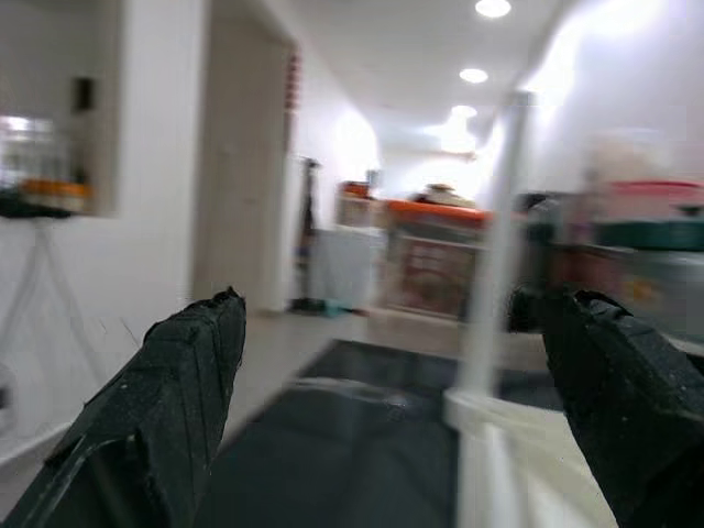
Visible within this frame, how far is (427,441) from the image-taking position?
499 millimetres

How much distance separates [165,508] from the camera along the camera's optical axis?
6.5cm

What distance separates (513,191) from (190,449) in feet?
1.631

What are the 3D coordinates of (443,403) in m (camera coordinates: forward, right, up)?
(0.611, 0.125, -0.195)

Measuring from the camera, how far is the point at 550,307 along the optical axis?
0.095 meters

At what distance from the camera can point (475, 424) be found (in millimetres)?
504

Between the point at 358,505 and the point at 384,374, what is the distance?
1.073ft

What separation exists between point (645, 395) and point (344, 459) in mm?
426

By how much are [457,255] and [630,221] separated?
399mm

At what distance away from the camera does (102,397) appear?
62 mm

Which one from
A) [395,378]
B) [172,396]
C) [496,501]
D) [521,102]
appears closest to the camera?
[172,396]

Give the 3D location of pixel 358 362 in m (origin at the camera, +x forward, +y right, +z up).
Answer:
(0.750, 0.009, -0.171)

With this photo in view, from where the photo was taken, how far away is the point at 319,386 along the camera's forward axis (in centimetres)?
62.5

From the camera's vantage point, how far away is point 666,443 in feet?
0.201

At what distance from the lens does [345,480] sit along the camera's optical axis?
1.355ft

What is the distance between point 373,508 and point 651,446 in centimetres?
36.5

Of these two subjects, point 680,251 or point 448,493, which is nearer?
point 448,493

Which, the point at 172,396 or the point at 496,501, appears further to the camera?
the point at 496,501

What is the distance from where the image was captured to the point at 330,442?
477mm

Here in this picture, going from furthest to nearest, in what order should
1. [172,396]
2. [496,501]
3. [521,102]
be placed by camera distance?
[521,102]
[496,501]
[172,396]

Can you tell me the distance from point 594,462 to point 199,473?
0.225ft

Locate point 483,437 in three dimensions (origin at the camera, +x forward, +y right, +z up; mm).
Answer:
(479, 140, -190)

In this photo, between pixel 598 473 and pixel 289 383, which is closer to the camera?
pixel 598 473
